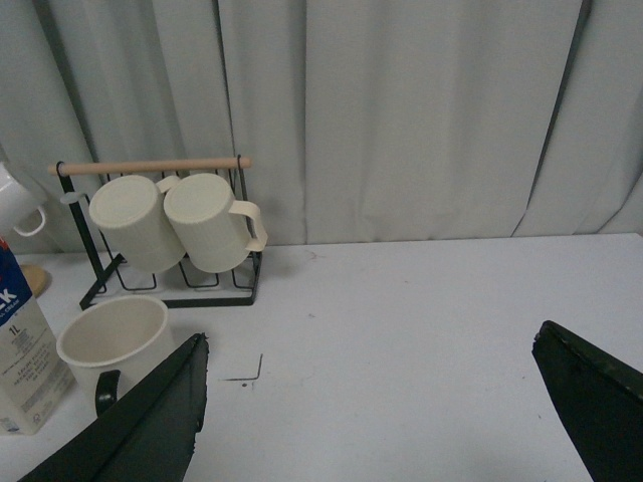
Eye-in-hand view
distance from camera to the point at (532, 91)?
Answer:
I'd say 19.7 in.
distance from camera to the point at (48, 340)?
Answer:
I'd say 14.9 in.
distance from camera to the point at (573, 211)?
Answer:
I'd say 24.2 in.
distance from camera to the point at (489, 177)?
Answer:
I'd say 22.7 in.
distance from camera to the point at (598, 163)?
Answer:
I'd say 22.2 in.
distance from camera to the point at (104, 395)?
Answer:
I'd say 11.8 in.
